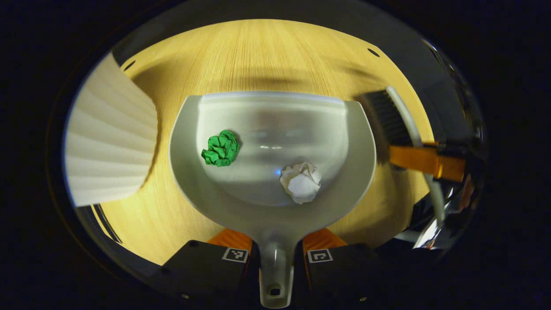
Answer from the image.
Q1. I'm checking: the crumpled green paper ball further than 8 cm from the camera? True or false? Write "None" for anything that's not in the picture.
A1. true

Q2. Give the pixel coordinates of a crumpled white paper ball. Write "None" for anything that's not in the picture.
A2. (300, 182)

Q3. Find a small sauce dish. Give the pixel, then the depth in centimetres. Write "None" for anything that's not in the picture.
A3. None

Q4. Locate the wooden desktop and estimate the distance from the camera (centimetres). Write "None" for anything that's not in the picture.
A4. (267, 53), 19 cm

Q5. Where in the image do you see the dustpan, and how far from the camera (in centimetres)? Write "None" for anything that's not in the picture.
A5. (275, 207), 14 cm

